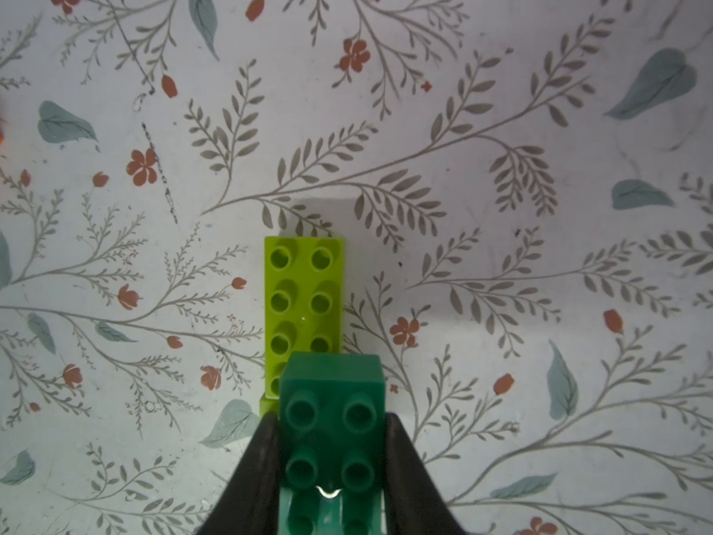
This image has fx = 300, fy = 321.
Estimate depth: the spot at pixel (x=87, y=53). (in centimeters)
Approximately 13.0 centimeters.
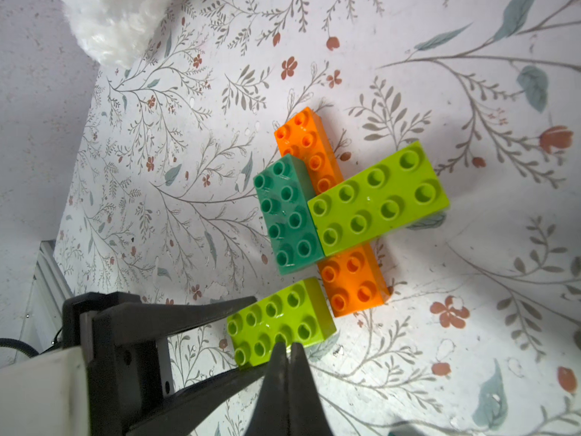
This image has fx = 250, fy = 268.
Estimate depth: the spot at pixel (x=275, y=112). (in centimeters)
Approximately 21.3 centimeters.
